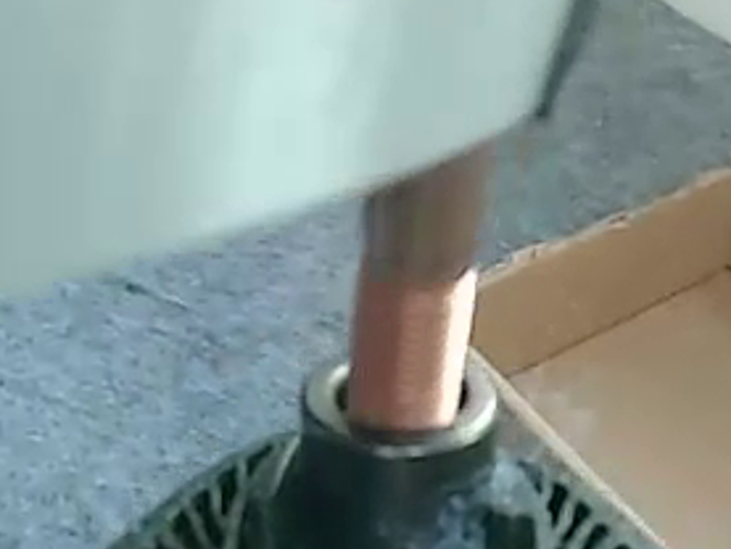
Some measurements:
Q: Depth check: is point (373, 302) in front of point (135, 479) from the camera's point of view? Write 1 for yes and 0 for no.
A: 1
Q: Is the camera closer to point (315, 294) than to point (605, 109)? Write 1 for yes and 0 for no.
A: 1
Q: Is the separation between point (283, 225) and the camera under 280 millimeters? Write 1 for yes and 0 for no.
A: 0
